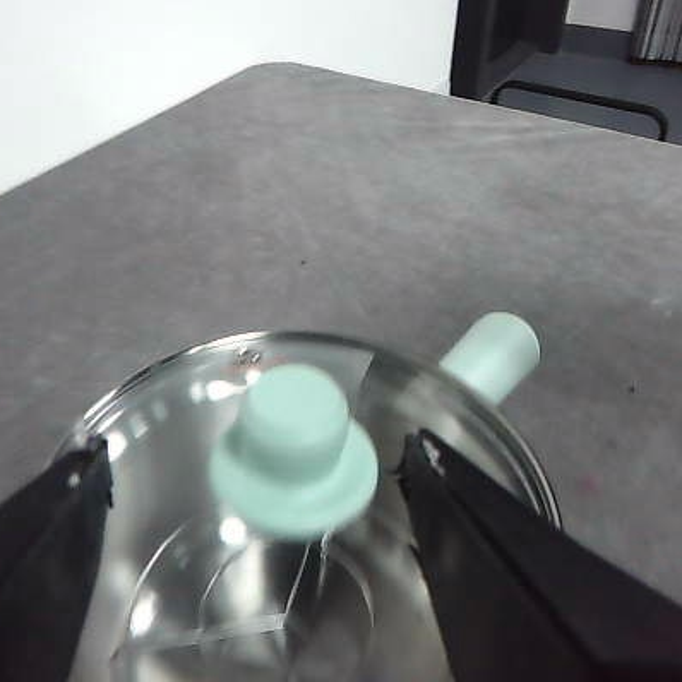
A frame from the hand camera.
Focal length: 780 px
the mint-green knob near x=293, y=444 distance (gripper tips) (cm): 9
